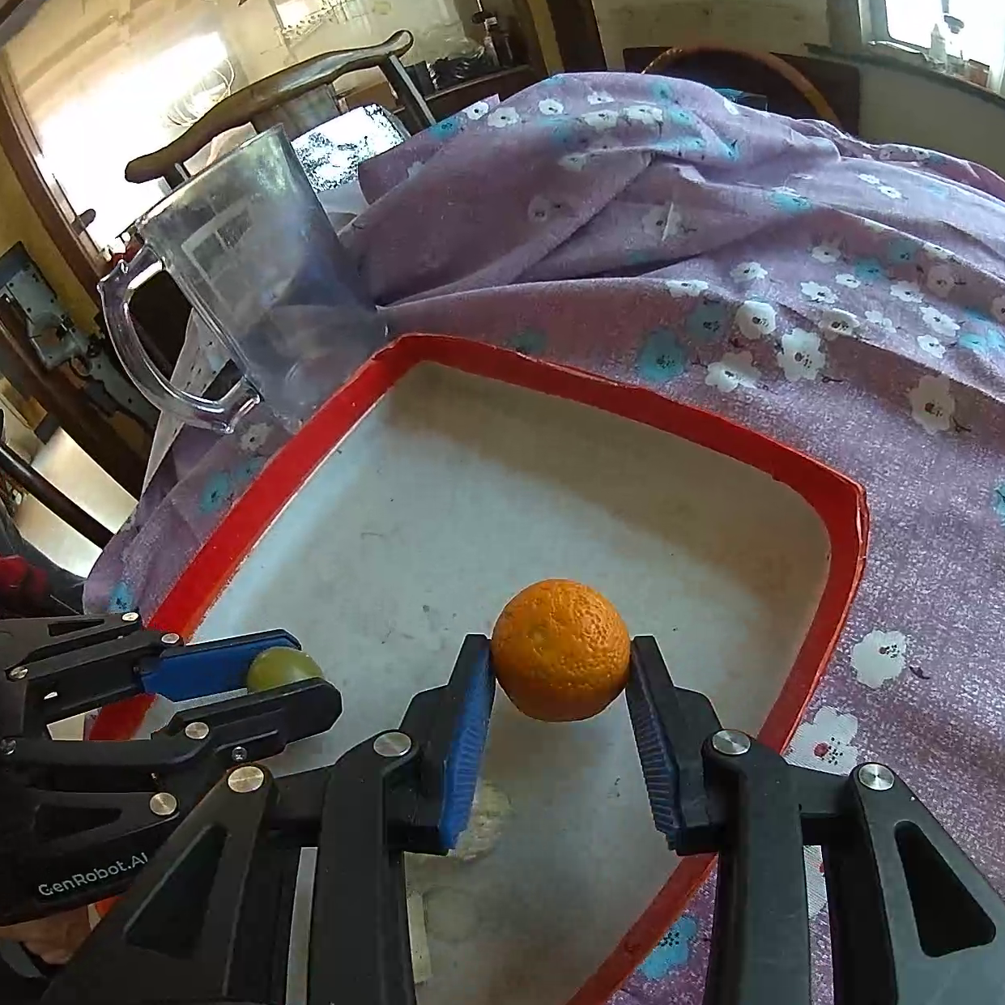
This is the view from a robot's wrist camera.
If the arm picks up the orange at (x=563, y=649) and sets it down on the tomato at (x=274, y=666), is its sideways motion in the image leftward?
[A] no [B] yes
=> B
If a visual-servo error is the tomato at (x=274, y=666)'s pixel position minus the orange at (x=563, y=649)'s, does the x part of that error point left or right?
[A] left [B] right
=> A
